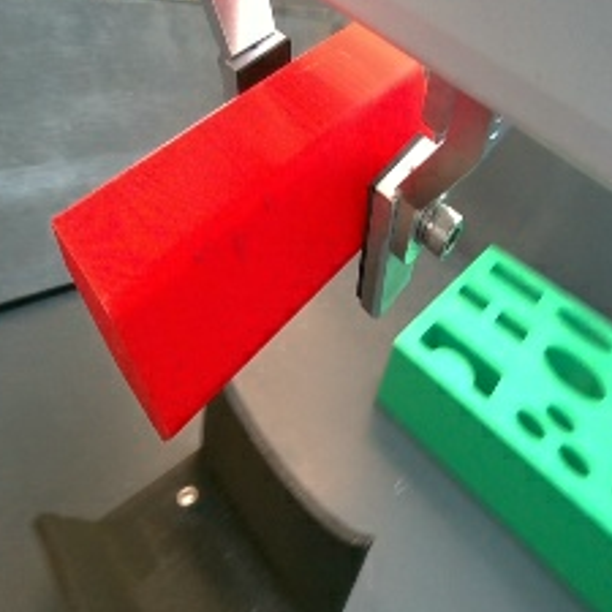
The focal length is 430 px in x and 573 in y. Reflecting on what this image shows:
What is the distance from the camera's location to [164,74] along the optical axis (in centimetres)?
44.1

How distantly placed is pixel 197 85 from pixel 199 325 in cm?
41.1

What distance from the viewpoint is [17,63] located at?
35.3cm

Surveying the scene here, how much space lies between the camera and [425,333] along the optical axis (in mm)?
357

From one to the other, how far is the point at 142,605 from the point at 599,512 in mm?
279

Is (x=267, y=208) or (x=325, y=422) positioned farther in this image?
(x=325, y=422)

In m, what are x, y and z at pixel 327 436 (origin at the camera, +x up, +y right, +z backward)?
(-0.075, 0.017, -0.326)

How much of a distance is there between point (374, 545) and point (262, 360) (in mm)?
143

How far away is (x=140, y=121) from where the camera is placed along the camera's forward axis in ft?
1.36

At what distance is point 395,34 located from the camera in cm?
8.0

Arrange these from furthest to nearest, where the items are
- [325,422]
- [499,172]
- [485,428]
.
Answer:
[499,172] → [325,422] → [485,428]

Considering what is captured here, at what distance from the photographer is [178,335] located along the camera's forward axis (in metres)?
0.11

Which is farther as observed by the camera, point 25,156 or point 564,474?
point 25,156

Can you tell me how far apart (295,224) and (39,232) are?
1.013 feet

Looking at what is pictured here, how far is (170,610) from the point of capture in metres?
0.22

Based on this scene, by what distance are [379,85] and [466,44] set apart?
6.7cm

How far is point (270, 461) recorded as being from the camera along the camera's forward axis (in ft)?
0.75

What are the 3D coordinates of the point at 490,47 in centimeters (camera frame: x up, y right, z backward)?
(3.1, 2.9, -6.7)

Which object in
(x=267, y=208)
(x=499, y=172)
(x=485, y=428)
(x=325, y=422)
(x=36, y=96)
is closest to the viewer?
(x=267, y=208)

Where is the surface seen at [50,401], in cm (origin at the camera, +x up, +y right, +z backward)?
(-4.9, -17.5, -28.6)

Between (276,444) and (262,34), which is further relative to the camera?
(276,444)

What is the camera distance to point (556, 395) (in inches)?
13.39

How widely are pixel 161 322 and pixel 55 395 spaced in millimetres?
236
